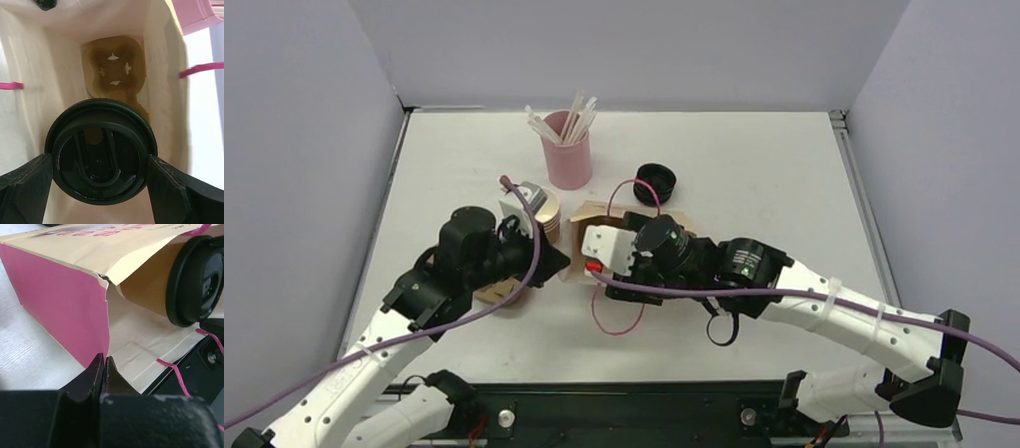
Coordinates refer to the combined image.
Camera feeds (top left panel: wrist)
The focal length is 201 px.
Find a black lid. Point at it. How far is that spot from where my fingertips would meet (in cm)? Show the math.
Where the fingertips would meet: pixel (95, 146), depth: about 14.9 cm
Black lid: pixel (100, 153), depth: about 14.6 cm
Forward = object depth - fingertip depth = 14.6 - 14.9 = -0.3 cm
Right of the fingertips: about 0.4 cm
Down from the fingertips: about 0.5 cm
Straight-line distance = sqrt(forward^2 + right^2 + down^2) = sqrt((-0.3)^2 + 0.4^2 + 0.5^2) = 0.7 cm
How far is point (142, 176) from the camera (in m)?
0.101
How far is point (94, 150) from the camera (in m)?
0.146
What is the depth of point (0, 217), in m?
0.064
